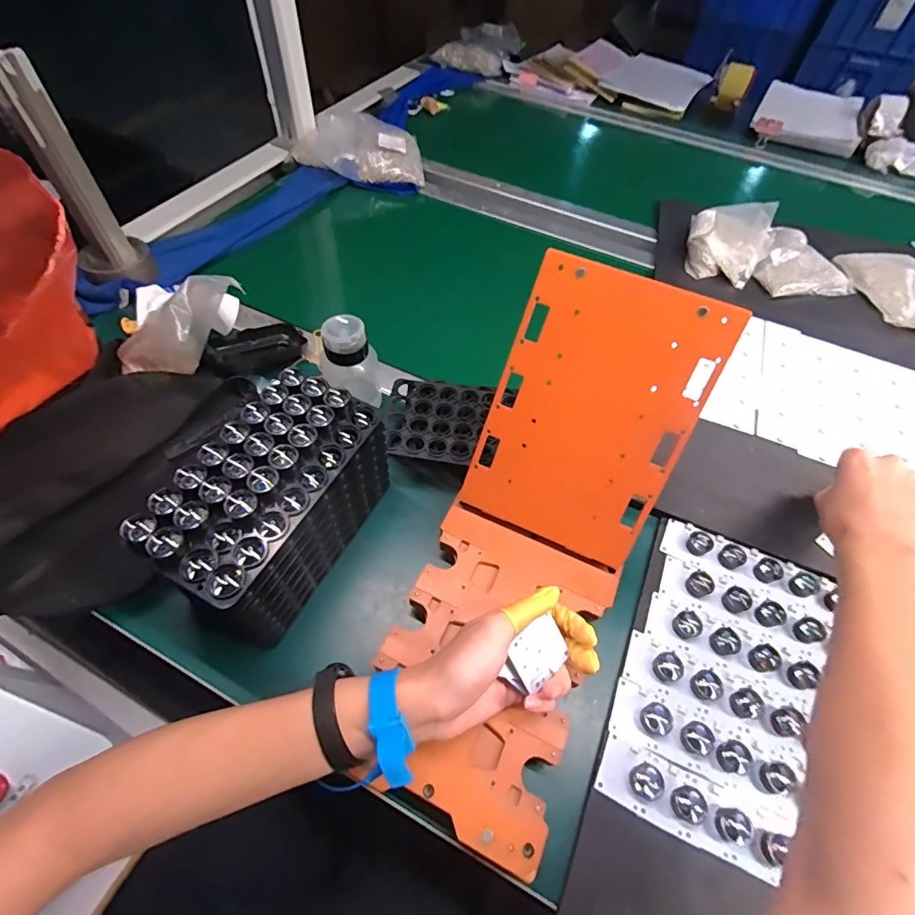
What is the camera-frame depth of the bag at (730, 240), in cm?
74.8
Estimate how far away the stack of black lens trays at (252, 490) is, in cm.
40.2
